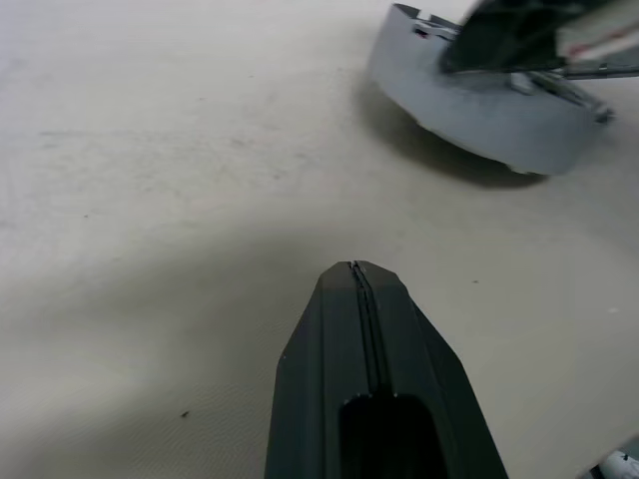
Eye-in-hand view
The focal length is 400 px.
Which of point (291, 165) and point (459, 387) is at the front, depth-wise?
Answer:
Point (459, 387)
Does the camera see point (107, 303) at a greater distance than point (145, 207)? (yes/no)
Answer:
No
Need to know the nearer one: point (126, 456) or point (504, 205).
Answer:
Point (126, 456)
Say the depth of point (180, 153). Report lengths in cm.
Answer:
14.6 cm
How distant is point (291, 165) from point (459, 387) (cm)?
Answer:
10.6 cm
